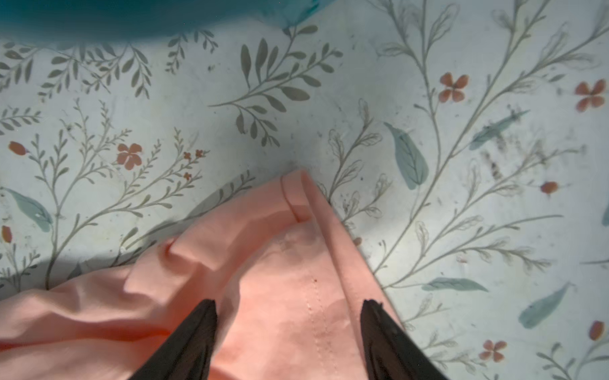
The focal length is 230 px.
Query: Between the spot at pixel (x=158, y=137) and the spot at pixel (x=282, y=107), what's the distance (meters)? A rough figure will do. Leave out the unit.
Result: 0.07
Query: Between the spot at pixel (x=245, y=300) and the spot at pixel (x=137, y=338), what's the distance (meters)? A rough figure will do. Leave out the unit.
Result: 0.06
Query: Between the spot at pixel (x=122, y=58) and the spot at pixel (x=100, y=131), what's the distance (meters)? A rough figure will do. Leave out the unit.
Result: 0.04
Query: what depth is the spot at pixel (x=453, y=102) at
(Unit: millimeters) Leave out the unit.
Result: 113
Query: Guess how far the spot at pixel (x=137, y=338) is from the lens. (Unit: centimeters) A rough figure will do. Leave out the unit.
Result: 12
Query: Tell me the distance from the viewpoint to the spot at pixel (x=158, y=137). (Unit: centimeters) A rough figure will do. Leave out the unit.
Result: 11
